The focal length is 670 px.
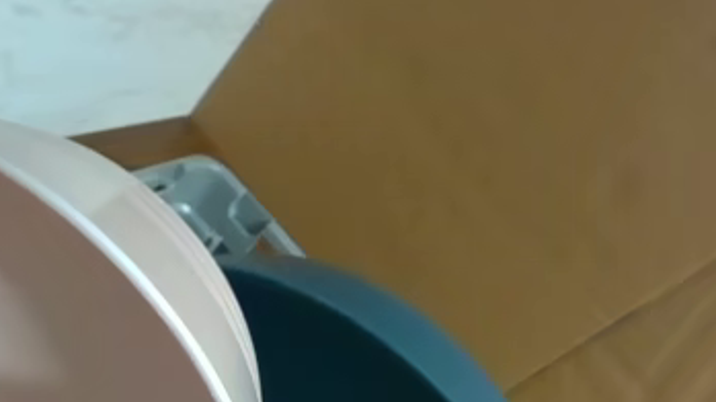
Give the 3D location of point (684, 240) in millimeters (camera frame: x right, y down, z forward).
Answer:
(237, 31, 534)

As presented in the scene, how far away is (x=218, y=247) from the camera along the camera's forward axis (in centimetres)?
48.7

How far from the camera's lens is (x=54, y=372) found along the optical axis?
0.123m

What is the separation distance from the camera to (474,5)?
56.0 centimetres

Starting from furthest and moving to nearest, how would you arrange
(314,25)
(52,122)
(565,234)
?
(314,25)
(565,234)
(52,122)

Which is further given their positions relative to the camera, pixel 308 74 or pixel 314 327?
pixel 308 74

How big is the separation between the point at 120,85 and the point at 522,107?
327 mm

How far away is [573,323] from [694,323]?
8.5 centimetres

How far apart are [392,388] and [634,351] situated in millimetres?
435

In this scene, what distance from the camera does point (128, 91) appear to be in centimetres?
56.2

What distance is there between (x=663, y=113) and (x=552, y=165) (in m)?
0.082

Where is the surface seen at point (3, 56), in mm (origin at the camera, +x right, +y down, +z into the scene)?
(-228, -94, 406)

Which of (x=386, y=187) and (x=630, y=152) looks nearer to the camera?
(x=630, y=152)

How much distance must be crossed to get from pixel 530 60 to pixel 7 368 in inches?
19.42

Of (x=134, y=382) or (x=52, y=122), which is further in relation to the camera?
(x=52, y=122)

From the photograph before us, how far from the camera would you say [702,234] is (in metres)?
0.529

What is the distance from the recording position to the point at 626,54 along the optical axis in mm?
524

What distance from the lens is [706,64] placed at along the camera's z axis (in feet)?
1.663

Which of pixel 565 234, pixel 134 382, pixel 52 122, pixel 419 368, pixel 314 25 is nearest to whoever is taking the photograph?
pixel 134 382

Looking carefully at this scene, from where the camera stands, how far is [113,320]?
4.51 inches

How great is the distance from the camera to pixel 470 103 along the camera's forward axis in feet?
1.894

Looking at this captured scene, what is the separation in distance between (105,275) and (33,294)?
19 millimetres

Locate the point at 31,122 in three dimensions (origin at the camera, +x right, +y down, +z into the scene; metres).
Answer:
(-0.250, -0.062, 0.484)
